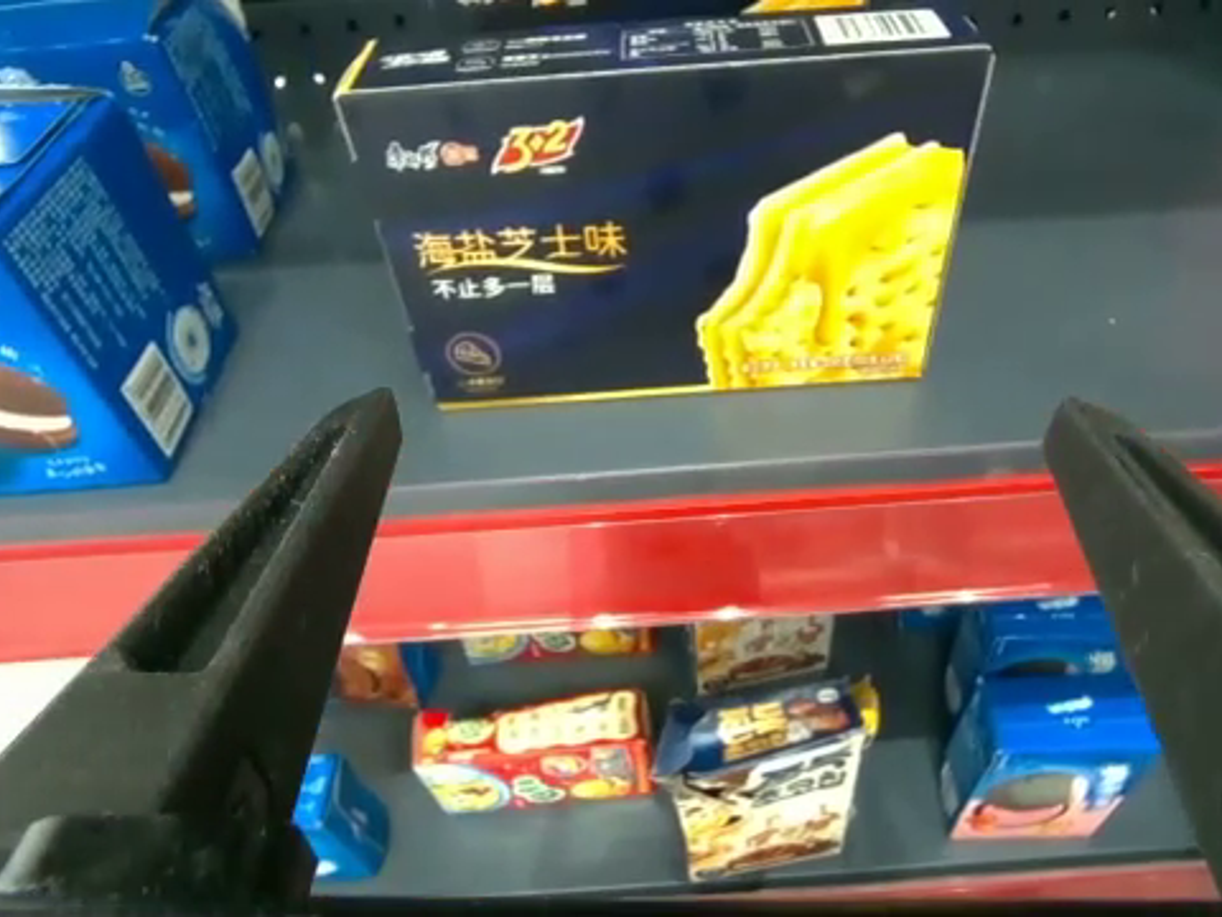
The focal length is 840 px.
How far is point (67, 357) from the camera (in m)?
0.222
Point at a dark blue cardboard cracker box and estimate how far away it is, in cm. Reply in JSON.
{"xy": [36, 322], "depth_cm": 21.4}
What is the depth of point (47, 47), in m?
0.288
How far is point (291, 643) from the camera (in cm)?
9.0
